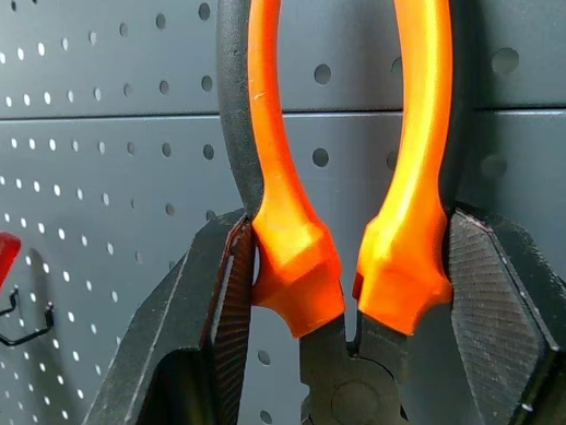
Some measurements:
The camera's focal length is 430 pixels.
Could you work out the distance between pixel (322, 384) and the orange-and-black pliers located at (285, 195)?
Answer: roughly 4.1 cm
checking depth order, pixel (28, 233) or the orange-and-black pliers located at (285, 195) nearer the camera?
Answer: The orange-and-black pliers located at (285, 195) is nearer.
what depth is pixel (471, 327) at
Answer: Around 7.9 cm.
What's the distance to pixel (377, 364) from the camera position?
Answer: Roughly 8.8 cm from the viewpoint.
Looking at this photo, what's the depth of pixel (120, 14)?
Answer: Somewhere near 17.3 cm.
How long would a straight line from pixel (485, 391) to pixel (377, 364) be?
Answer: The distance is about 2.1 cm.
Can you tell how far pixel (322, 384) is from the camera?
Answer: 9.1 cm.
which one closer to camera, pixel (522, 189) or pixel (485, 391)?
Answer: Pixel (485, 391), it seems.
